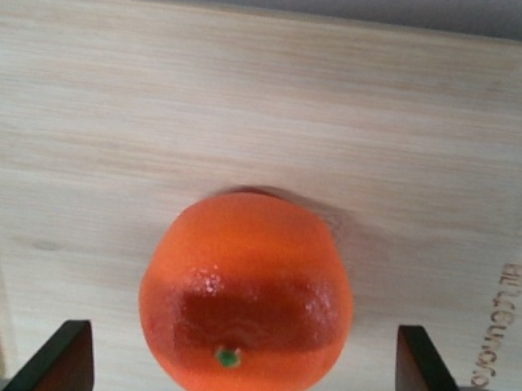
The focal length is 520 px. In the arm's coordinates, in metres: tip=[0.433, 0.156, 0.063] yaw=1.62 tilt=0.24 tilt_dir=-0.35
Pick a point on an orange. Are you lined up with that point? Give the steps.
Orange: pixel (248, 304)
Going straight down, the gripper lands at: (245, 353)
Gap right in the image ≈ 0.001 m
Gap up in the image ≈ 0.017 m
Image right, in the arm's axes = (cos(yaw), sin(yaw)) = (cos(1.62), sin(1.62)) = (-0.049, 0.999)
Image up, in the arm's axes = (-sin(yaw), cos(yaw)) = (-0.999, -0.049)
Move = gap right · image right + gap up · image up = 0.001 · (-0.049, 0.999) + 0.017 · (-0.999, -0.049) = (-0.017, 0.000) m
New position = tip + move = (0.433, 0.156) + (-0.017, 0.000) = (0.416, 0.156) m
Distance to move = √((-0.017)² + 0.000²) = 0.017 m
Lined up (within 0.02 m)? 0.017 < 0.02, so yes
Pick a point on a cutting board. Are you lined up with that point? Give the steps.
Cutting board: pixel (458, 159)
Going straight down, the gripper lands at: (245, 353)
Gap right in the image ≈ 0.073 m
Gap up in the image ≈ 0.047 m
Image right, in the arm's axes = (cos(yaw), sin(yaw)) = (cos(1.62), sin(1.62)) = (-0.049, 0.999)
Image up, in the arm's axes = (-sin(yaw), cos(yaw)) = (-0.999, -0.049)
Move = gap right · image right + gap up · image up = 0.073 · (-0.049, 0.999) + 0.047 · (-0.999, -0.049) = (-0.051, 0.071) m
New position = tip + move = (0.433, 0.156) + (-0.051, 0.071) = (0.382, 0.227) m
Distance to move = √((-0.051)² + 0.071²) = 0.087 m
Lined up (within 0.02 m)? 0.087 ≥ 0.02, so no
